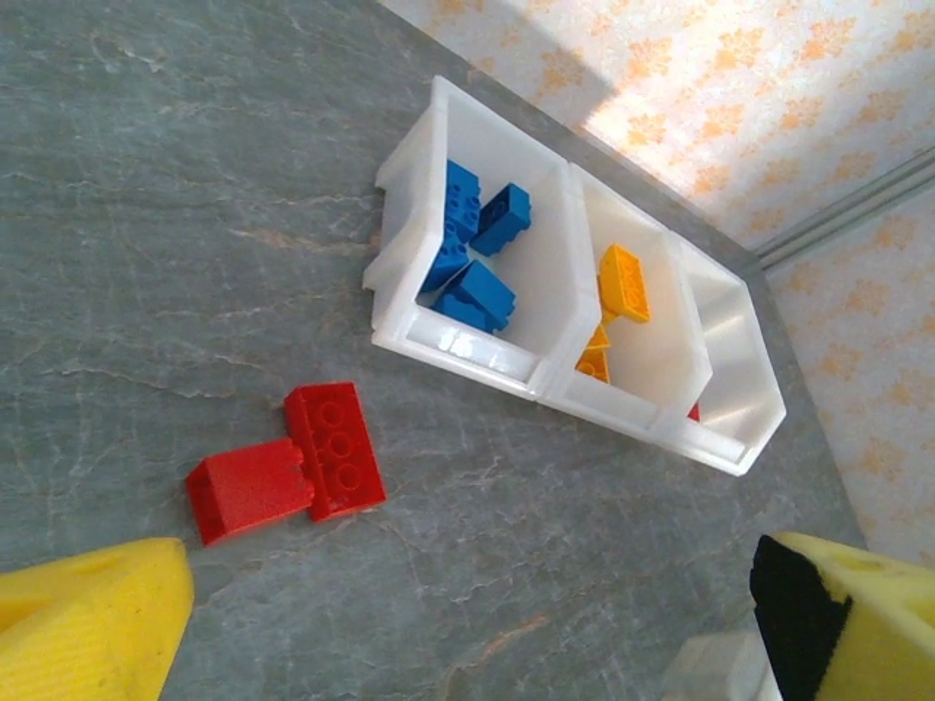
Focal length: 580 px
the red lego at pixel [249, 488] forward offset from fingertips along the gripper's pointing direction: 12 cm.
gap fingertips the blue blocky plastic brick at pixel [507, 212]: 34 cm.
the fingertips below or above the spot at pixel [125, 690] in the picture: Above.
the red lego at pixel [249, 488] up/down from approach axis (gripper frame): Down by 8 cm.
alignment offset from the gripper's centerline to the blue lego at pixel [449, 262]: Left by 1 cm, down by 3 cm.
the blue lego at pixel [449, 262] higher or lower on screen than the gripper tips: Higher.
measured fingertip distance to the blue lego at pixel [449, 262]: 28 cm.
